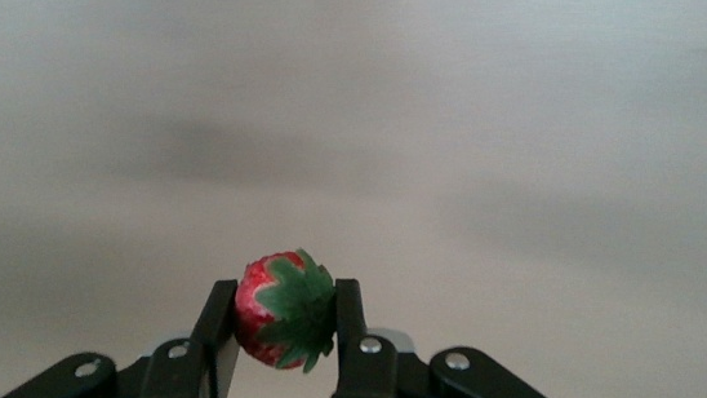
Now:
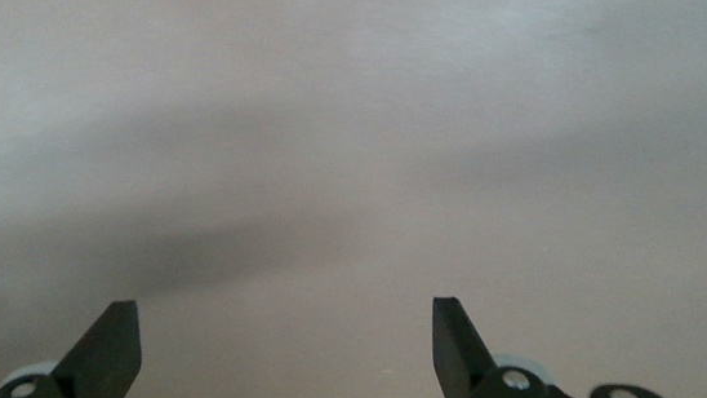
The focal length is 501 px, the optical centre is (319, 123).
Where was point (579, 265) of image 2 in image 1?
[533, 299]
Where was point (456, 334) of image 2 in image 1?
on the gripper
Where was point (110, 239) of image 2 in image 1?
[29, 82]
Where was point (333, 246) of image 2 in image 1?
[272, 179]
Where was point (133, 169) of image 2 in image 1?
[74, 13]
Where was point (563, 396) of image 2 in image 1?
on the gripper
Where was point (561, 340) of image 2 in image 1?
hidden
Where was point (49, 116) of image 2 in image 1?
out of view
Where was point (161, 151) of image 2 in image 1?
[112, 3]
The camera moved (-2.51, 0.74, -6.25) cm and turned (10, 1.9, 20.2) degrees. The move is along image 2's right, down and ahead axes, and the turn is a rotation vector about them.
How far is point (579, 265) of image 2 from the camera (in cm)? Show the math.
Same point in image 1: (533, 299)
Lens distortion: small
With the camera's turn undone = (533, 299) rotated by (-10, -1.9, -20.2) degrees = (592, 309)
Disparity in y = 309 - 265 = 44 px
Pixels from centre = 309 - 123 = 186 px
Depth = (focal length · move down - pixels from centre · move ahead) / disparity = (501 · 0.74 - 186 · (-6.25)) / 44 = (370.74 - (-1162.5)) / 44 = 1533.24 / 44 = 34.8 cm
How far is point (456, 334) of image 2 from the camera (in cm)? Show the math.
Same point in image 1: it moves with the camera, so can't triangulate
Depth ≈ 12.4 cm
